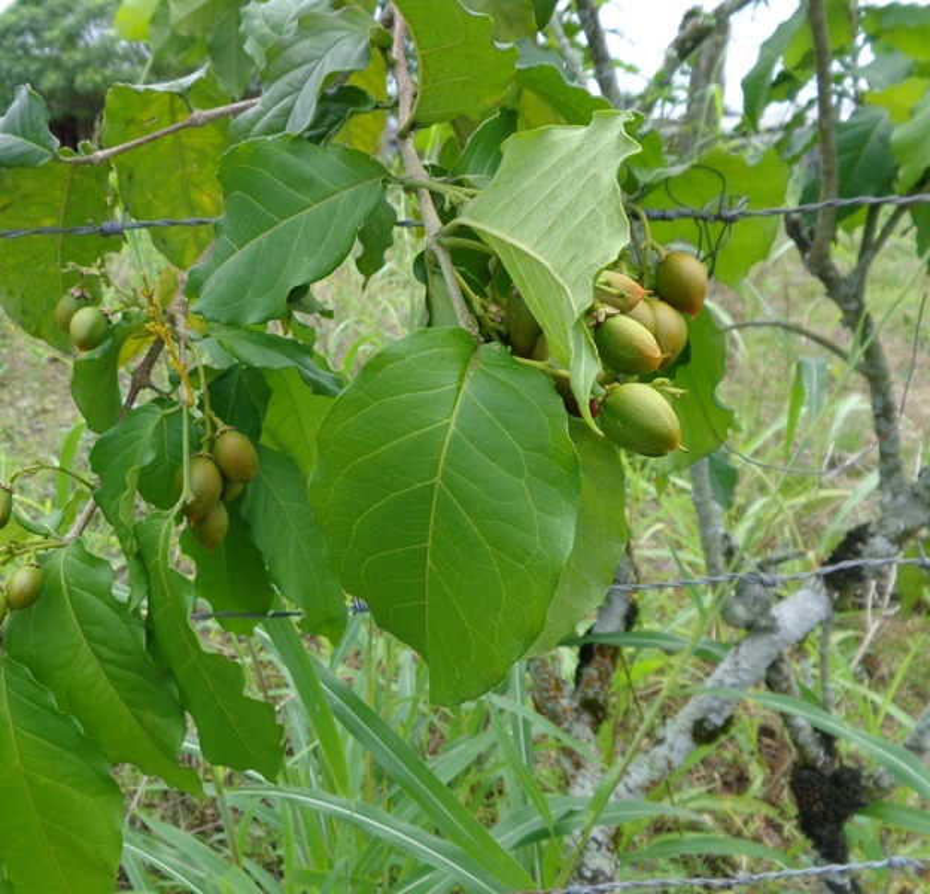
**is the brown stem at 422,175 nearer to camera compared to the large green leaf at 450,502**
No.

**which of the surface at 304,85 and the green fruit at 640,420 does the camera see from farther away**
The surface at 304,85.

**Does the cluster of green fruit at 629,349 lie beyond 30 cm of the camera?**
Yes.

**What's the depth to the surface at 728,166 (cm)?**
71.1 cm.

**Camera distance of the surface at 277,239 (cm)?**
53.4 cm.

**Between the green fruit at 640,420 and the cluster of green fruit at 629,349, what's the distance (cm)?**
2.5 cm.

